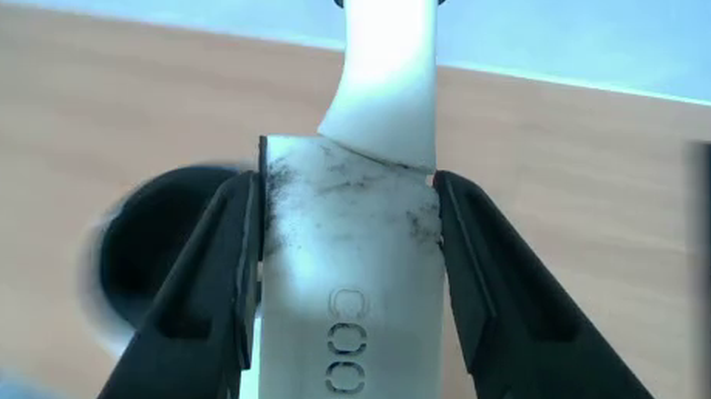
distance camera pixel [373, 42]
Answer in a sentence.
Pixel [373, 42] appears at a camera distance of 148 millimetres.
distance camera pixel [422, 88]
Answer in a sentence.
Pixel [422, 88] appears at a camera distance of 150 millimetres.
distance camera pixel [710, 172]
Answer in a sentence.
Pixel [710, 172] appears at a camera distance of 620 millimetres.
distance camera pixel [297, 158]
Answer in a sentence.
Pixel [297, 158] appears at a camera distance of 141 millimetres.
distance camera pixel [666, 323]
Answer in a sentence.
Pixel [666, 323] appears at a camera distance of 507 millimetres.
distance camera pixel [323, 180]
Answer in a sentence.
Pixel [323, 180] appears at a camera distance of 139 millimetres.
